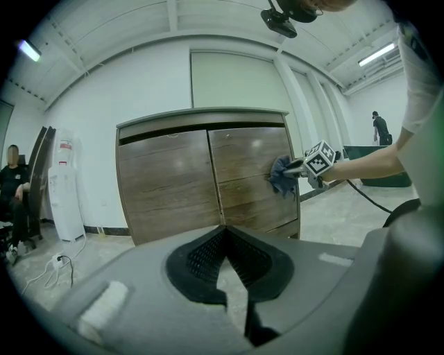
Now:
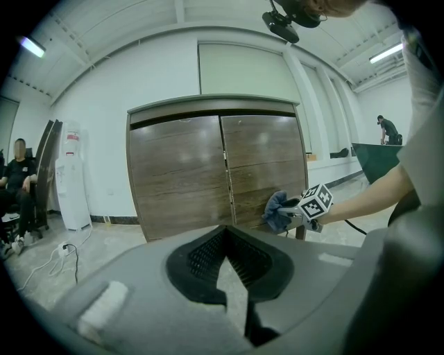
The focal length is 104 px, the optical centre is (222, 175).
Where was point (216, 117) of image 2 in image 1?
[204, 131]
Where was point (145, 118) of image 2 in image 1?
[134, 133]
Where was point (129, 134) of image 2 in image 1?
[118, 150]
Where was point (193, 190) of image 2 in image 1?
[183, 205]
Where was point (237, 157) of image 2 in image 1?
[225, 171]
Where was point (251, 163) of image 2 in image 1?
[240, 177]
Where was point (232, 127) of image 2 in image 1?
[220, 142]
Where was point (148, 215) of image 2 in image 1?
[139, 231]
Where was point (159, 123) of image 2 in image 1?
[148, 138]
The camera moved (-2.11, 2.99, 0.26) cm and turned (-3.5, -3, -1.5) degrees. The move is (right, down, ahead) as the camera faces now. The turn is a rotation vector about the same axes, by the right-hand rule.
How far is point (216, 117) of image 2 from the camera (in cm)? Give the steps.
Match in image 1: (204, 131)
Lens distortion: too large to triangulate
Depth ≈ 35.8 cm
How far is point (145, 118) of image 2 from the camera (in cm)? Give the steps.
Match in image 1: (134, 133)
Lens distortion: too large to triangulate
Depth ≈ 31.7 cm
